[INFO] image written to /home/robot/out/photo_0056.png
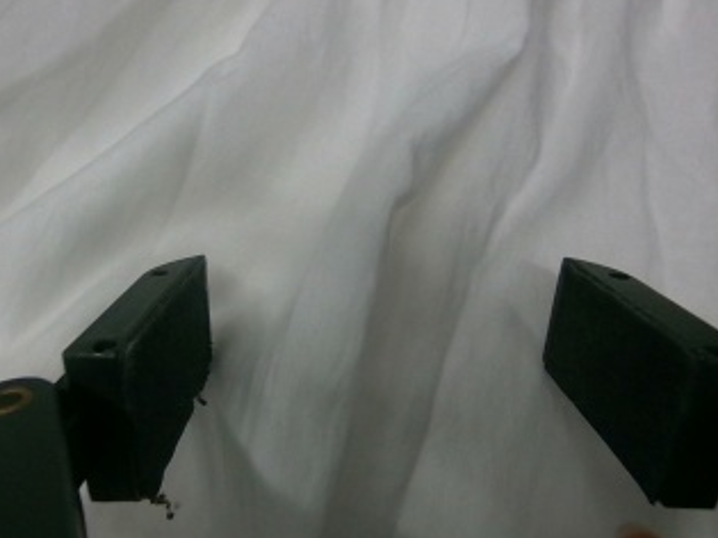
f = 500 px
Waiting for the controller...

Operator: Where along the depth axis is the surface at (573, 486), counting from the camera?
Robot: 13.8 cm
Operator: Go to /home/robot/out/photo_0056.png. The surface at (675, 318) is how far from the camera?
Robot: 7.6 cm
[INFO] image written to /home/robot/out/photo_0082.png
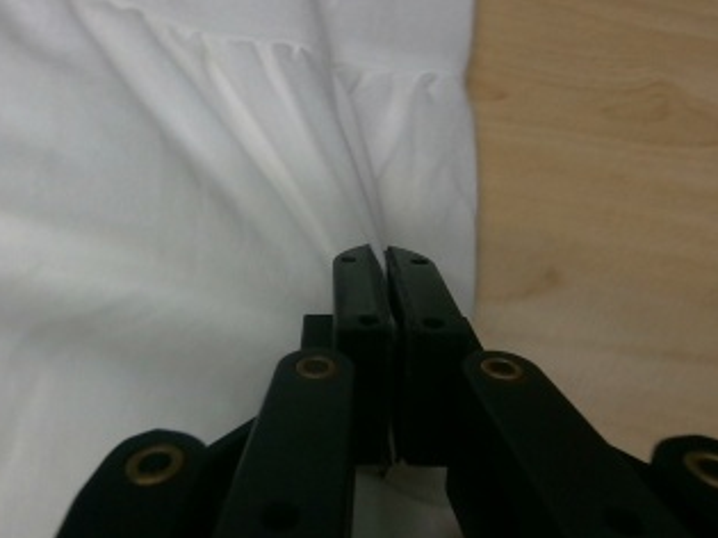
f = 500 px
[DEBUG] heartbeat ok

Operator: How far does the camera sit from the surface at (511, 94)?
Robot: 15.4 cm
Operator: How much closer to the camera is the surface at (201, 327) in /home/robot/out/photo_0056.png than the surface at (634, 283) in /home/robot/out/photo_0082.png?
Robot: 2.4 cm
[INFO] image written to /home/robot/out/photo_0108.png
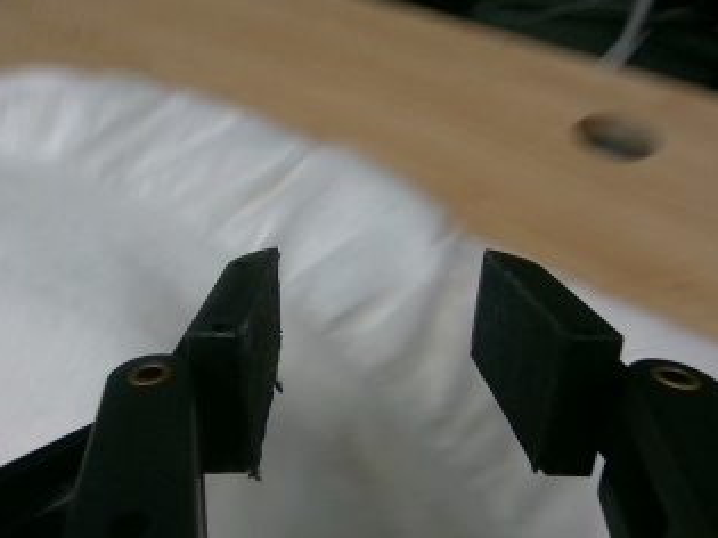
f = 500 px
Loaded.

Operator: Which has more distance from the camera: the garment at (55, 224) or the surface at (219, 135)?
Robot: the surface at (219, 135)
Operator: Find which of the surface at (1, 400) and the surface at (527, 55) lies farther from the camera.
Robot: the surface at (527, 55)
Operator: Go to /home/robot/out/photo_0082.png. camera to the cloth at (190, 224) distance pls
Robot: 14.4 cm
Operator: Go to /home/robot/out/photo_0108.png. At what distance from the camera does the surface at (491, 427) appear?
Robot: 19.3 cm
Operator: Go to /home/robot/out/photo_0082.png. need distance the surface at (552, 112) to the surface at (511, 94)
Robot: 1.3 cm
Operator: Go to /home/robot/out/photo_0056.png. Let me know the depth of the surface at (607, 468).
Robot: 13.4 cm
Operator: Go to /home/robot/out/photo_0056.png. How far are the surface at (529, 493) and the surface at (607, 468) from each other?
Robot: 2.1 cm
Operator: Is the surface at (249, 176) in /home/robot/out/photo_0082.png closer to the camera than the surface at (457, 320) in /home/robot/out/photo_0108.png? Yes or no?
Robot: yes
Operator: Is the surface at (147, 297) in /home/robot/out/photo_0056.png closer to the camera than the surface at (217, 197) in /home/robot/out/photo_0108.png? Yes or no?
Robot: yes
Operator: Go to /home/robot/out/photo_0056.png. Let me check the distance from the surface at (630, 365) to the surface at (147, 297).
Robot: 7.9 cm
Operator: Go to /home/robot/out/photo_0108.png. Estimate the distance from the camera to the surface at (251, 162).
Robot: 29.2 cm
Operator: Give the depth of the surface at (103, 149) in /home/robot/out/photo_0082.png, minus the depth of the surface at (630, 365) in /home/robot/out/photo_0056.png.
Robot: 7.5 cm
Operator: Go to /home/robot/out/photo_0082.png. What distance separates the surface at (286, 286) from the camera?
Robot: 13.7 cm
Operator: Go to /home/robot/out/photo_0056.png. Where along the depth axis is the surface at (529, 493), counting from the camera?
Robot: 13.6 cm
